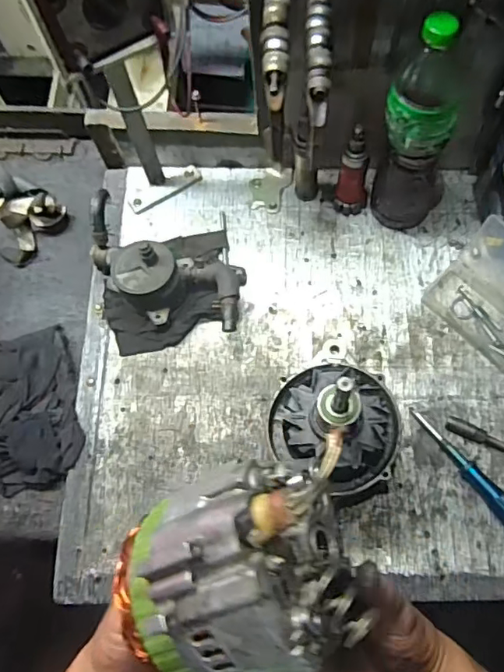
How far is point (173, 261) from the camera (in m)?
0.628
